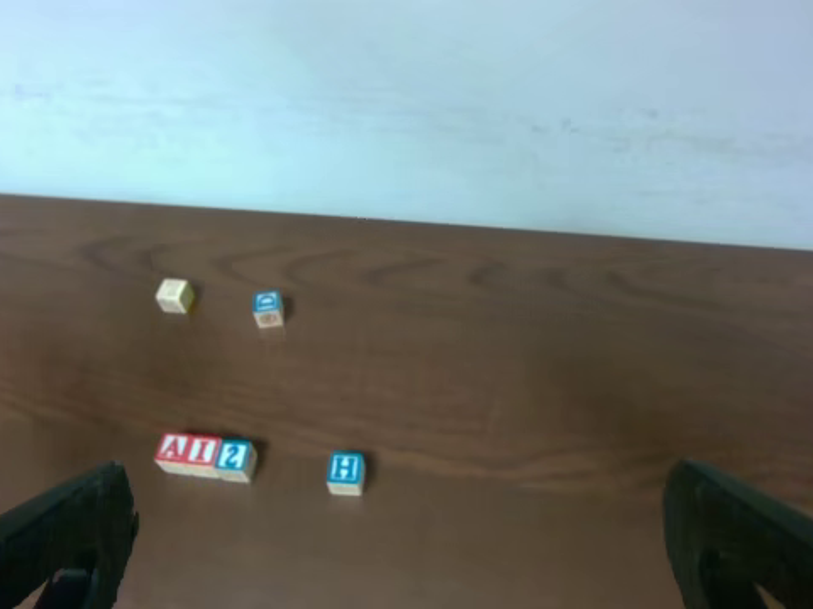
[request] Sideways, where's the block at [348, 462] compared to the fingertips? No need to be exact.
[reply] 4 cm left
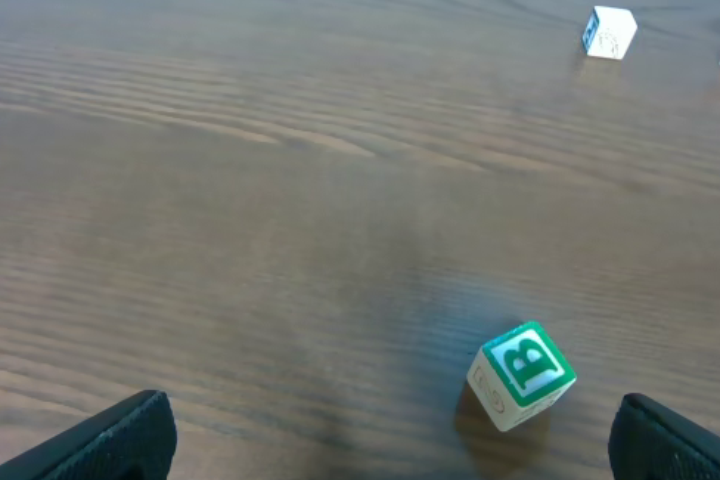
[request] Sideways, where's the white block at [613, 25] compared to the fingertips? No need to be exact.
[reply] 18 cm right
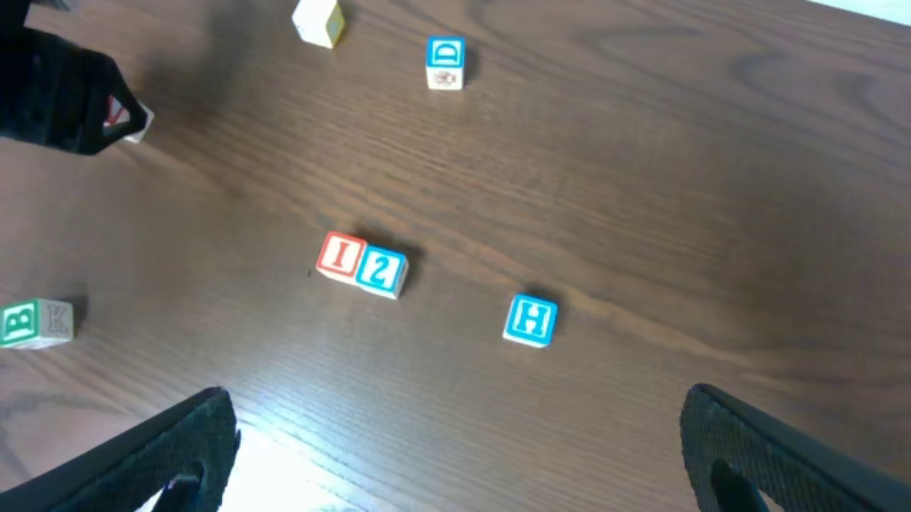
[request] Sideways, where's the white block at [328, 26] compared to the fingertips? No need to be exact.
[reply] 11 cm left
